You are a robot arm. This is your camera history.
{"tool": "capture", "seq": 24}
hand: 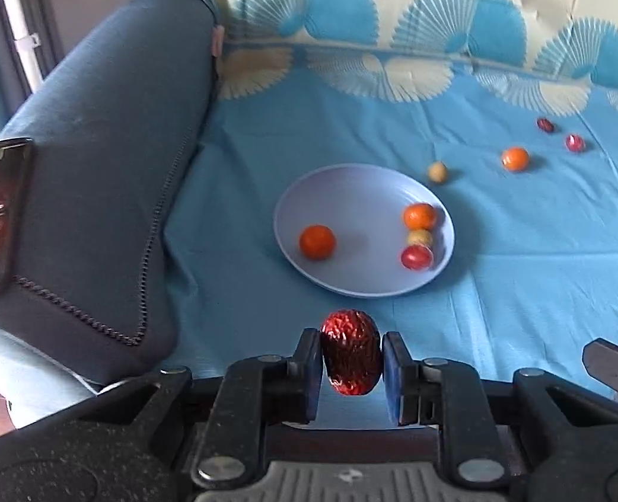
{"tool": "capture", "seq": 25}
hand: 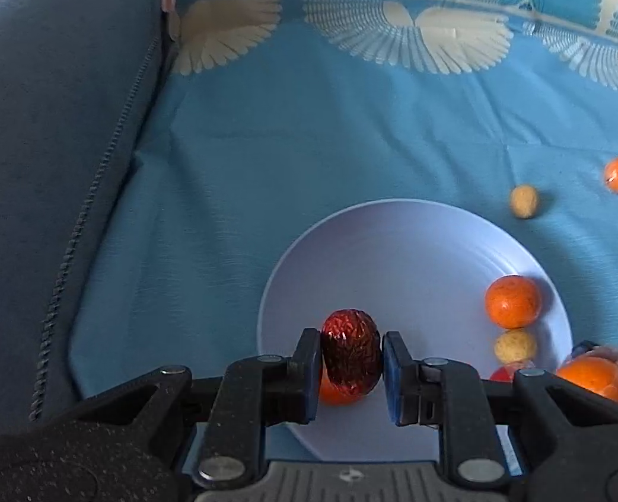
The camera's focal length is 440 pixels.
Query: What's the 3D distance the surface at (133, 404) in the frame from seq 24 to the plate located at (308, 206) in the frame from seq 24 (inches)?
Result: Around 17 inches
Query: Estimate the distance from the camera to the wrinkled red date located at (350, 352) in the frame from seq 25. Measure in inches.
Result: Around 5 inches
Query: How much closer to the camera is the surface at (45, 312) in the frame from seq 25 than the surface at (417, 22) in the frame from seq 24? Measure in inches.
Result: 18 inches
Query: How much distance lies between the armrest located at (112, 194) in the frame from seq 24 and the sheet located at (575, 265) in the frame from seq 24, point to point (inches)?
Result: Around 20 inches
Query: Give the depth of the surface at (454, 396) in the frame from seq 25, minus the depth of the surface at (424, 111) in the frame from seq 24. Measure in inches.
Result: -23 inches
